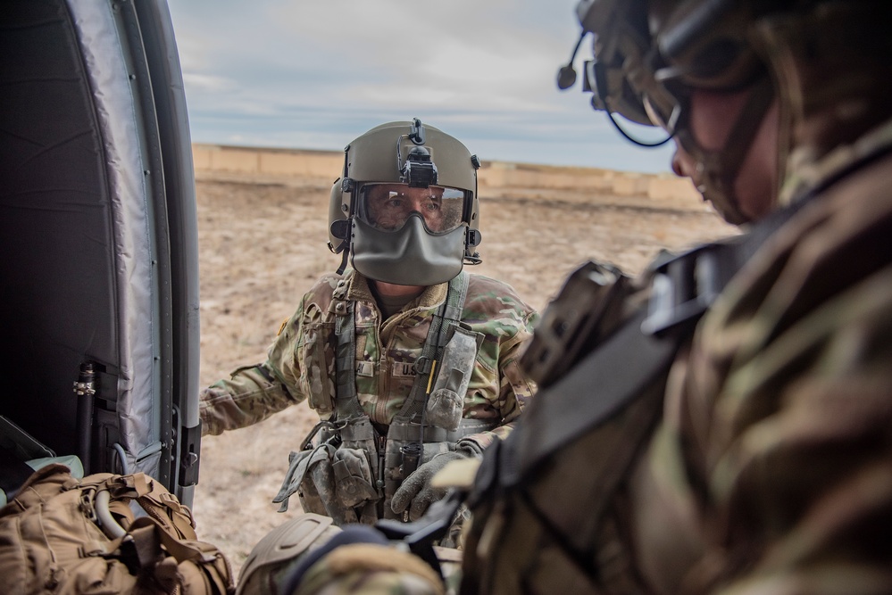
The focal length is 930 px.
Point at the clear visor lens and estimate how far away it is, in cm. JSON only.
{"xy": [409, 202], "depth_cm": 176.4}
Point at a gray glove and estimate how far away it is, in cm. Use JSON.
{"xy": [421, 485], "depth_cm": 163.3}
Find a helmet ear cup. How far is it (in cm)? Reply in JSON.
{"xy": [339, 217], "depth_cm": 183.9}
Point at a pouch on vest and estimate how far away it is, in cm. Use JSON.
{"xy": [453, 379], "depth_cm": 169.0}
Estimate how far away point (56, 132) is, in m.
1.47
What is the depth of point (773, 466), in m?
0.73
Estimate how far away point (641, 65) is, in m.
0.98
